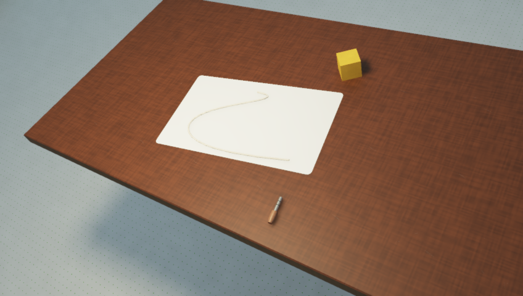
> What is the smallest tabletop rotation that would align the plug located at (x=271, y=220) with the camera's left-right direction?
~67°
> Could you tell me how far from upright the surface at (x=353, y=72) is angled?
~0°
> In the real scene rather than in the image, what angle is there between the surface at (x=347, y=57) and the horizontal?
~0°
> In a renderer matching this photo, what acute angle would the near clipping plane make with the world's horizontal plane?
~41°
